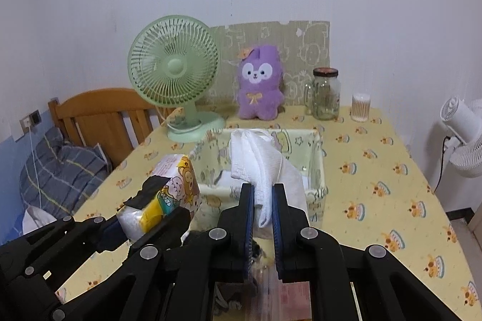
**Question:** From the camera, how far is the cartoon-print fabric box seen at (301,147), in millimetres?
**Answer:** 375 mm

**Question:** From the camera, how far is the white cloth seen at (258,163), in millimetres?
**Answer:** 127 mm

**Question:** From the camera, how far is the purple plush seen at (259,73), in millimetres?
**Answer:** 616 mm

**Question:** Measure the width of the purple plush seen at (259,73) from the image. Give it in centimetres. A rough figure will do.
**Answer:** 12 cm

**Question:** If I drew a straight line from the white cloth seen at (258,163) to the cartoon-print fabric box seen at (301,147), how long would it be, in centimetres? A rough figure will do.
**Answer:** 26 cm

